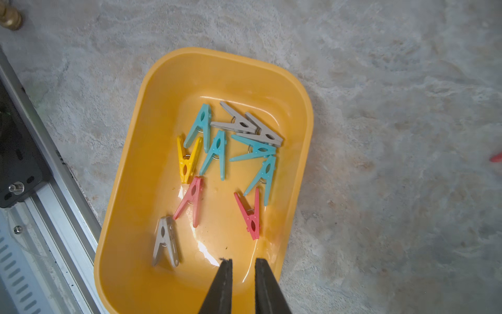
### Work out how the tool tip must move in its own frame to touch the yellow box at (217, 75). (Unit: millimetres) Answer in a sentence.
In the gripper's frame, the offset from the fingertips to the yellow box at (217, 75) is 30 millimetres left, 84 millimetres up and 147 millimetres forward.

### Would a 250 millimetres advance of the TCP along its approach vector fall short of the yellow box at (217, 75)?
No

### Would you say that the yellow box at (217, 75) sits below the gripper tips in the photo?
No.

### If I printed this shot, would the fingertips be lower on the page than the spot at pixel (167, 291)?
No.

